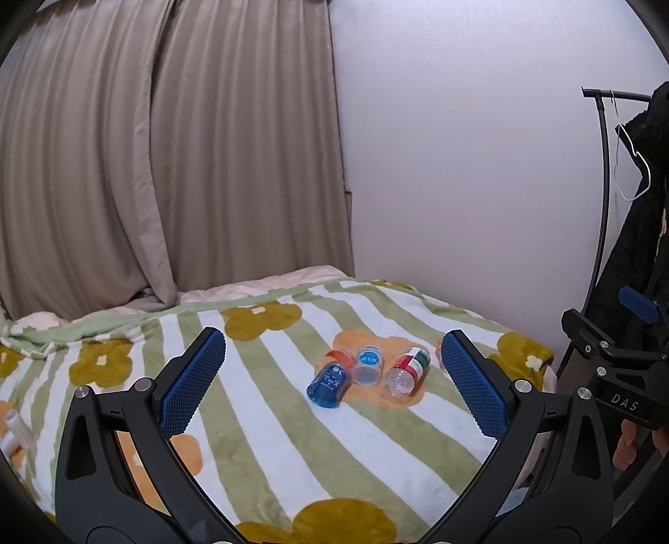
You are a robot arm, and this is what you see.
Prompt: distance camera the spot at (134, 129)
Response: About 61.3 centimetres

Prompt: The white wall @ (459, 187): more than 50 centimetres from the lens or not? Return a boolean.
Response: True

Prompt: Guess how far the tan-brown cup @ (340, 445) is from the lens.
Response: Not in this picture

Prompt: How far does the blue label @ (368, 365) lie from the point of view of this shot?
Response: About 49.7 centimetres

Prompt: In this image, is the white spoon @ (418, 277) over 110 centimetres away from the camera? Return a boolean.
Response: Can't see any white spoon

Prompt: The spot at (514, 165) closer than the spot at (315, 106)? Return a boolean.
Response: True

